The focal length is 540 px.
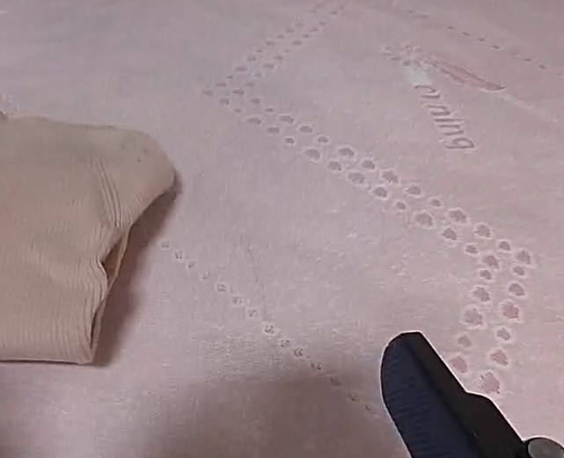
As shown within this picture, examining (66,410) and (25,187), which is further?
(25,187)

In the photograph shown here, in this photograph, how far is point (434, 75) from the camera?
68.1cm

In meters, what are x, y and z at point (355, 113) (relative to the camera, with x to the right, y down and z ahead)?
(0.086, -0.128, 0.606)

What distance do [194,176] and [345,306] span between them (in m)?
0.195

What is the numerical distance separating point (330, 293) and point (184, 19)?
52.3 cm

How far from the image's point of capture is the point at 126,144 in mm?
453

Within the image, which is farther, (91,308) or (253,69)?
(253,69)

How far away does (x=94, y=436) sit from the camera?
0.322m

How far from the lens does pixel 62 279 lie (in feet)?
1.064

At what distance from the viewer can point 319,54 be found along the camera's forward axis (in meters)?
0.698

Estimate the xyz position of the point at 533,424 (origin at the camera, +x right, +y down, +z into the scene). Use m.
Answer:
(0.189, 0.142, 0.352)

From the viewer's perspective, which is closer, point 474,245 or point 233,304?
point 233,304

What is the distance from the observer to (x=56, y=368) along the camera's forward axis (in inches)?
13.89

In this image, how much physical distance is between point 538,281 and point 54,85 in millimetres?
590

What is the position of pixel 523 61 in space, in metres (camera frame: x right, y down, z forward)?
(0.372, -0.236, 0.735)

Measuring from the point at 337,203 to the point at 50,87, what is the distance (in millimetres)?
391

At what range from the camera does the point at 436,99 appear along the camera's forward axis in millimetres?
638

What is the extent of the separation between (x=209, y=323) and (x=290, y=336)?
0.060 m

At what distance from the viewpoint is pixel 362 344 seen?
0.396 meters

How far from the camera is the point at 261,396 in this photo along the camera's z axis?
14.18 inches

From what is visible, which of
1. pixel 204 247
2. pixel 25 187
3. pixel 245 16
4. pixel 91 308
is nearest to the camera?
pixel 91 308

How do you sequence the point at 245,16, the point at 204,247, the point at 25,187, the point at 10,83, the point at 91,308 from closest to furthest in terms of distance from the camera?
1. the point at 91,308
2. the point at 25,187
3. the point at 204,247
4. the point at 10,83
5. the point at 245,16

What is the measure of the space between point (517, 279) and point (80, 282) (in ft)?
1.170
